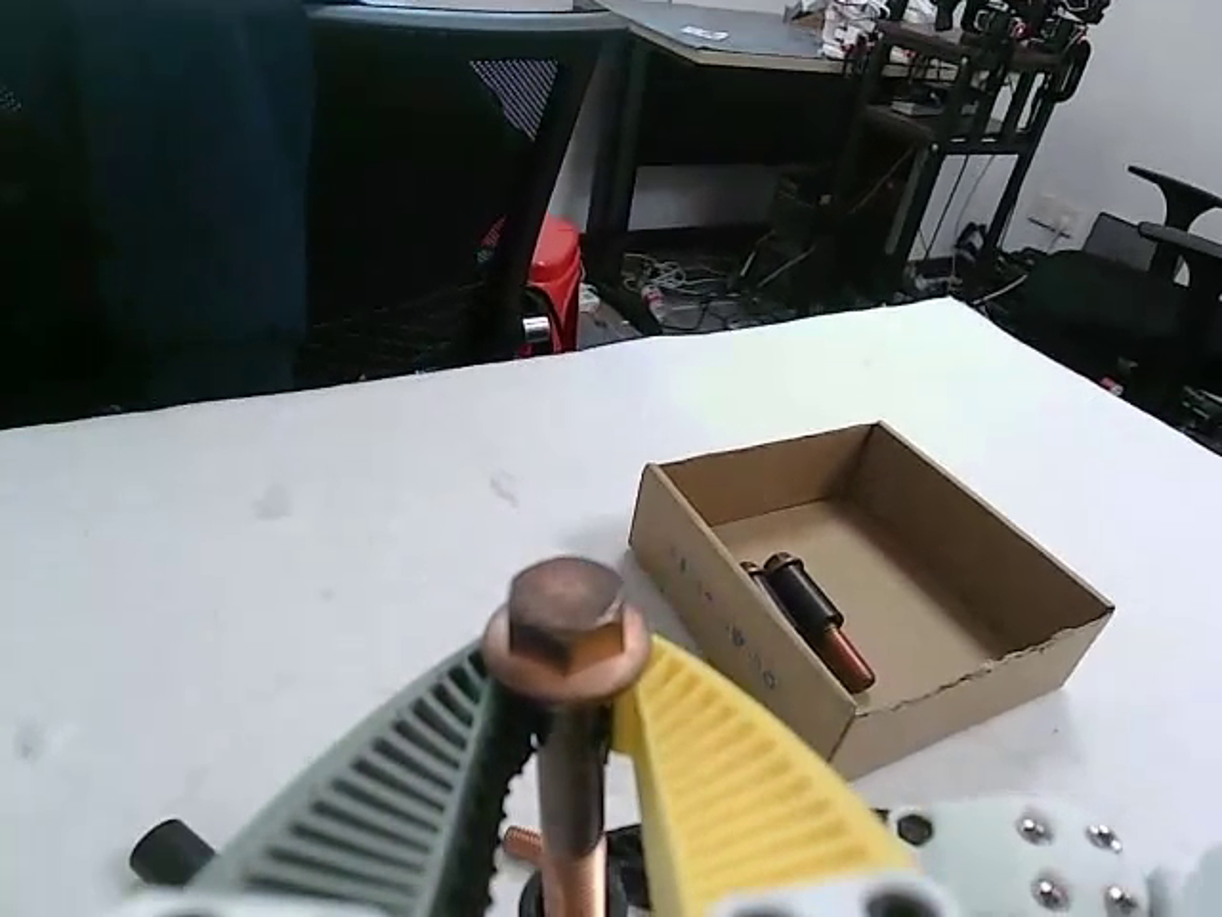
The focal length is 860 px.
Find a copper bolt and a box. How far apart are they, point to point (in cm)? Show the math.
Copper bolt: pixel (566, 644), depth ~ 11.2 cm
Box: pixel (969, 621), depth ~ 41.5 cm
Gap in the image plane ~ 18.5 cm
Depth gap = 41.5 - 11.2 = 30.3 cm
Total distance = sqrt(gap in the image plane**2 + depth gap**2) = sqrt(18.5**2 + 30.3**2) = 35.5 cm
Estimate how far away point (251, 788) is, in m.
0.30
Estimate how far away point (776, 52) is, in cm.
196.8
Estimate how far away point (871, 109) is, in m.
2.02
